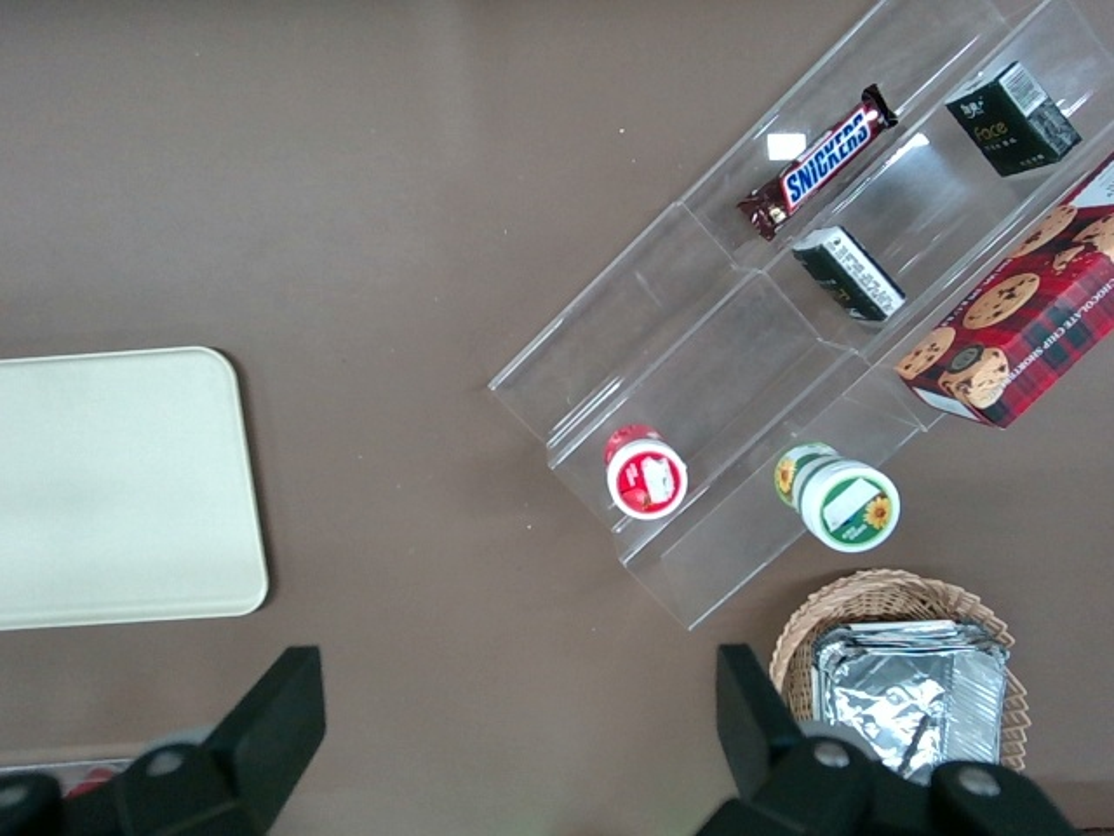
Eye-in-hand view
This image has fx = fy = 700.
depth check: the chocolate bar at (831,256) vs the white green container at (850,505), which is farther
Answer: The chocolate bar.
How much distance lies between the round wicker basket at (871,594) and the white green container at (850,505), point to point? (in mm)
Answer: 300 mm.
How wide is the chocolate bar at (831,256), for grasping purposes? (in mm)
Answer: 38 mm.
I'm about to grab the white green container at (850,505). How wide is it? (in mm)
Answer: 47 mm.
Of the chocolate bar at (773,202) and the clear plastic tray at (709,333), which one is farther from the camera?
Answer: The clear plastic tray.
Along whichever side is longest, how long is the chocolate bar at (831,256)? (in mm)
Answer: 76 mm.
